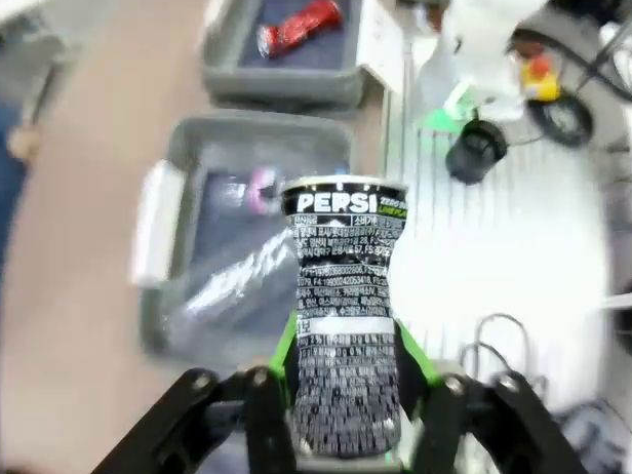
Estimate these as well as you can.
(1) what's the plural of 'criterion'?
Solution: The plural of 'criterion' is 'criteria'.
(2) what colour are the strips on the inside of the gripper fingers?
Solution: They're bright green.
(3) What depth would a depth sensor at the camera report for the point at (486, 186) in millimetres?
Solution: 626 millimetres
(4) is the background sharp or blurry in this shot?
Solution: Blurry, especially toward the edges.
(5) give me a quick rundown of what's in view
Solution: A gripper with dark fingers is holding a Pepsi can with a printed label up close to the camera. Behind it are two grey bins with items in them on a brown surface. On the right there's a white ribbed surface with cables and some blurred hardware.
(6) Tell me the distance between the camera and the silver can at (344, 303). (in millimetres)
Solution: 128 millimetres
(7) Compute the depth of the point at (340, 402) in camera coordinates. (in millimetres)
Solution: 117 millimetres
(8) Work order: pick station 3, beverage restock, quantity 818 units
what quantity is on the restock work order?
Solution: 818 units
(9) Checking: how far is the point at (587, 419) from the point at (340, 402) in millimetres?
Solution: 648 millimetres
